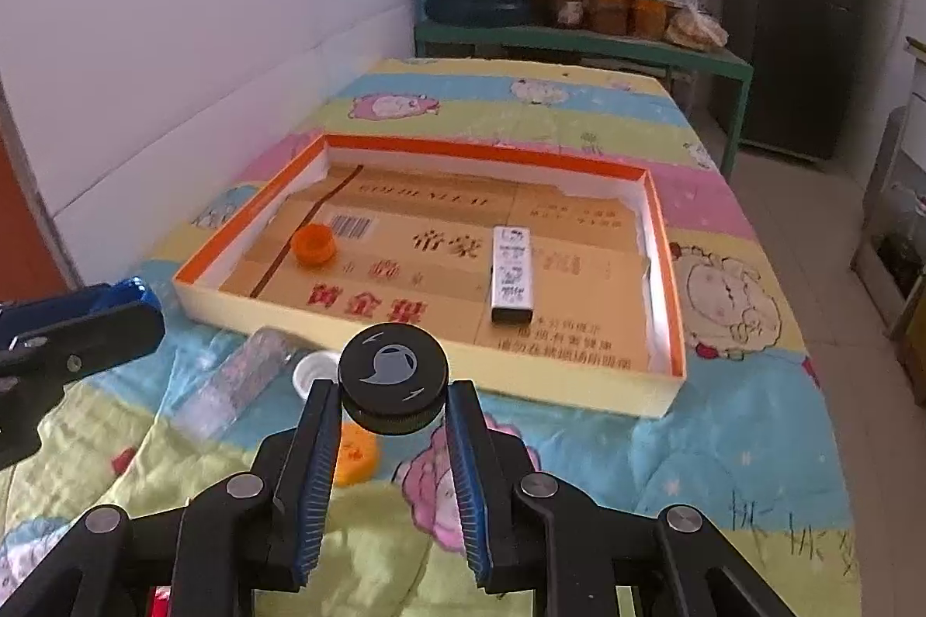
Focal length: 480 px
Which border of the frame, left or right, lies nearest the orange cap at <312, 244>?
left
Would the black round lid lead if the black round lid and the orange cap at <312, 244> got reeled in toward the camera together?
yes
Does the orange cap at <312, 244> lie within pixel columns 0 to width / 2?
yes
